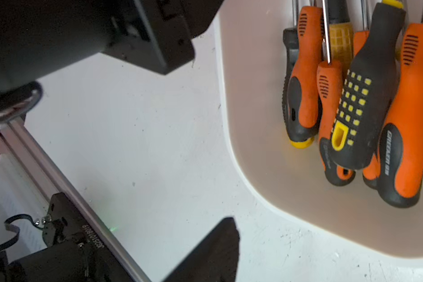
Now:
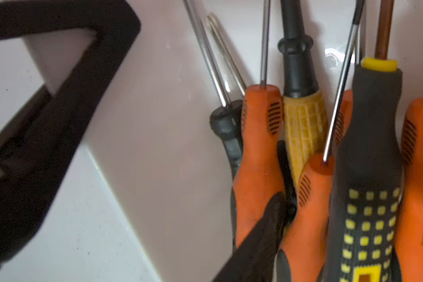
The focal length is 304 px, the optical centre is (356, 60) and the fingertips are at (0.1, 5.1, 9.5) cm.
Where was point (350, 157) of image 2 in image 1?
[361, 57]
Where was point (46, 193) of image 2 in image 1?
[210, 15]
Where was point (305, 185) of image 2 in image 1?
[326, 83]
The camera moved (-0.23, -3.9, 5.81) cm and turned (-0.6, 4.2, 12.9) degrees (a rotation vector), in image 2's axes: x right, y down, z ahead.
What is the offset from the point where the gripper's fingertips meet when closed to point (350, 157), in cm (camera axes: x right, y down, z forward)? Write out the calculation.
In image 1: (361, 57)
Lens distortion: small
Corrected for the turn = (361, 57) rotated by (0.6, -4.2, -12.9) degrees = (338, 55)
Disparity in y = 55 - 157 = -102 px
Pixels from centre = 55 - 60 = -5 px
Depth = (focal length * move down - pixels from centre * move ahead) / disparity = (304 * (-3.9) - (-5) * 5.81) / (-102) = (-1185.6 - (-29.05)) / (-102) = -1156.55 / (-102) = 11.3 cm
Right of the camera: about -0.2 cm
Down from the camera: about 3.4 cm
From the fingertips = (right, down, depth) - fingertips = (-0.2, 3.4, 11.3) - (0.1, 5.1, 9.5) = (-0.3, -1.7, 1.8) cm
Would closing now pinch that exact spot? no
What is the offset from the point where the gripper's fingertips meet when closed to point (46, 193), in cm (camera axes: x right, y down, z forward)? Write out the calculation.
In image 1: (210, 15)
Lens distortion: small, but non-square pixels can throw off triangulation
Depth by eye: about 9.3 cm
Right of the camera: about -9.6 cm
Down from the camera: about 3.8 cm
From the fingertips = (right, down, depth) - fingertips = (-9.6, 3.8, 9.3) - (0.1, 5.1, 9.5) = (-9.7, -1.3, -0.2) cm
Would closing now pinch that exact spot? no
